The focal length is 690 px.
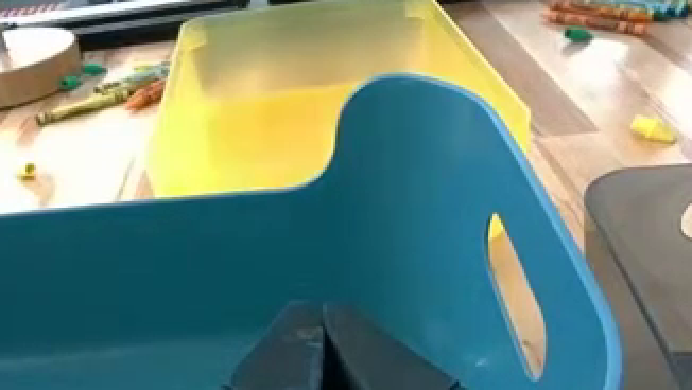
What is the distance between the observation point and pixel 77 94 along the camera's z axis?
60.3 cm

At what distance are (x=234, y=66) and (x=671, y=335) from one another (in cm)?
35.8

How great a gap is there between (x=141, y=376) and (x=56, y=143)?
0.963 ft

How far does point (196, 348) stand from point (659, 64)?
42.1 cm

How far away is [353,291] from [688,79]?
0.349 metres

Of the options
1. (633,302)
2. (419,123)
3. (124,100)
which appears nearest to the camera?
(419,123)

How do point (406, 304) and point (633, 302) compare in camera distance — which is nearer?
point (406, 304)

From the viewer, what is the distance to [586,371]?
0.152 meters

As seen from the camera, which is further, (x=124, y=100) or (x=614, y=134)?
(x=124, y=100)

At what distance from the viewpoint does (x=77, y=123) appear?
1.789 feet

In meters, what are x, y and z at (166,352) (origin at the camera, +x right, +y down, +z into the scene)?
(-0.082, 0.072, 0.303)

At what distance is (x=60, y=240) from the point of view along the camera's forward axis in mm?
284

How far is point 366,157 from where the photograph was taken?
27.1 centimetres

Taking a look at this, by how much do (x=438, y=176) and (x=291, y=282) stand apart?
0.085 metres

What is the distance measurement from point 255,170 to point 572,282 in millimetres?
310

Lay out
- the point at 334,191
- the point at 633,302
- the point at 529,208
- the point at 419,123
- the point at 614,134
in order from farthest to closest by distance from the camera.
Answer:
the point at 614,134, the point at 633,302, the point at 334,191, the point at 419,123, the point at 529,208

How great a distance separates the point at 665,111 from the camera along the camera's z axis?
0.481 metres

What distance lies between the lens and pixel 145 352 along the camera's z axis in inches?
11.94

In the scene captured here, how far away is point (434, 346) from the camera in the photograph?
0.883 ft

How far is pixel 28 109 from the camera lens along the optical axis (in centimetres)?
58.6

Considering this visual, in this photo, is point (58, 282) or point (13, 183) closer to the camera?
point (58, 282)

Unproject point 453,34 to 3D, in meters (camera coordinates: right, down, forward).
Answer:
(0.067, -0.104, 0.460)

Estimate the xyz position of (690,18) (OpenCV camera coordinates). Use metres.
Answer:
(0.289, -0.150, 0.626)
